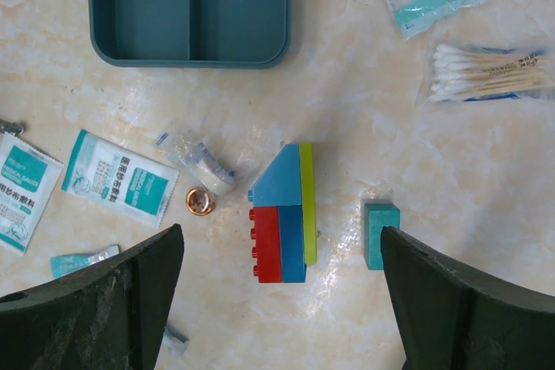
Should someone behind the camera, looking the same way, grab the small teal block at (381,213) with their left or right hand if they want to reach across their body? Answer: left
If you read the photo like a line of English text, does the small teal block at (381,213) come after or before the middle? Answer: after
